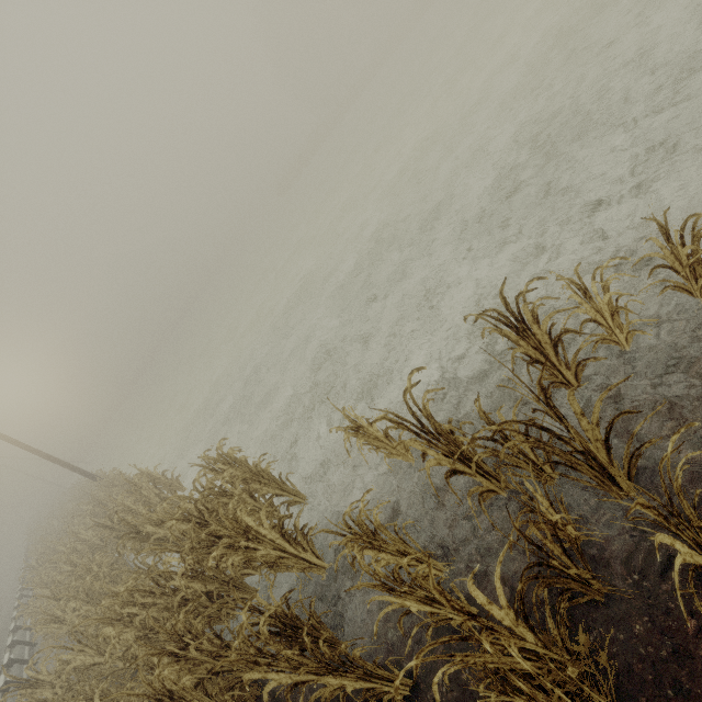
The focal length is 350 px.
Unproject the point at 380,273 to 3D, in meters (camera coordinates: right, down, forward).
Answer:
(0.83, -2.20, 9.98)

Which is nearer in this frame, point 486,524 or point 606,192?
point 486,524

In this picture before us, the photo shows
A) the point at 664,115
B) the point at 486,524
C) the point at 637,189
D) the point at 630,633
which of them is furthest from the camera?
the point at 664,115

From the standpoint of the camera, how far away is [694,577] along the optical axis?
2494 millimetres

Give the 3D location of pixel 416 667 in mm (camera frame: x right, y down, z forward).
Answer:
(372, 1805, 2002)

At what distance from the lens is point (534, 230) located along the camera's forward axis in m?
6.02

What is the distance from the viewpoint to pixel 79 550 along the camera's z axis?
487 inches

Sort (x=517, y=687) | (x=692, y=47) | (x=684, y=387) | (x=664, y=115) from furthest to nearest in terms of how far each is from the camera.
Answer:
(x=692, y=47) > (x=664, y=115) > (x=684, y=387) > (x=517, y=687)

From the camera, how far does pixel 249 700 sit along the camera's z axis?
4.75m

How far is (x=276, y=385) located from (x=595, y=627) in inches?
371

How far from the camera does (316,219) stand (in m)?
23.5

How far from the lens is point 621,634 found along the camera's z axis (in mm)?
2604

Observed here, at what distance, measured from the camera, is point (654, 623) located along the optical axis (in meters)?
2.51

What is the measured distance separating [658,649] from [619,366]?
2.40 meters

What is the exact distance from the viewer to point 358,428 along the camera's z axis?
14.7 ft

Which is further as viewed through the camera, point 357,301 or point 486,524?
point 357,301

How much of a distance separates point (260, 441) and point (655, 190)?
31.0 feet

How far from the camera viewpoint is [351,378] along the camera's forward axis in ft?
25.8

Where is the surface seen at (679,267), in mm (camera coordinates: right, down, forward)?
(3066, -783, 3275)

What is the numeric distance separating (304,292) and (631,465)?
1328 cm

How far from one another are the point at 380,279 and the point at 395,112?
20.3 m

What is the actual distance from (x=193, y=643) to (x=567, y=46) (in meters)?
14.4

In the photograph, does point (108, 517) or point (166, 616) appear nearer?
point (166, 616)
